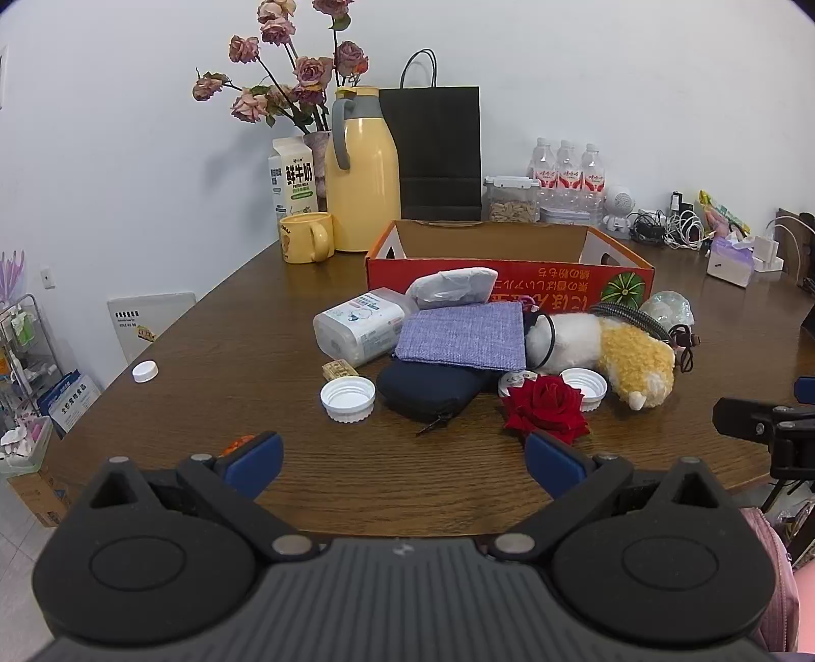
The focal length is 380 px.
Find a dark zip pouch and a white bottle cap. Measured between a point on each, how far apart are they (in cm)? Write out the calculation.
Dark zip pouch: pixel (433, 390), depth ≈ 26.8 cm
White bottle cap: pixel (348, 397), depth ≈ 28.0 cm
Gap across the image ≈ 6.3 cm
Depth gap = 28.0 − 26.8 = 1.2 cm
Straight-line distance = √(gap across the image² + depth gap²) = √(6.3² + 1.2²) = 6.4 cm
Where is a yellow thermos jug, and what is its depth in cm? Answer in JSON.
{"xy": [362, 168], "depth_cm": 62.0}
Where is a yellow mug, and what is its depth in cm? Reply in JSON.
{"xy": [306, 237], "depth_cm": 62.5}
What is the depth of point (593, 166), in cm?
77.4
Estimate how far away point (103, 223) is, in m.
0.928
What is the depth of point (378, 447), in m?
0.257
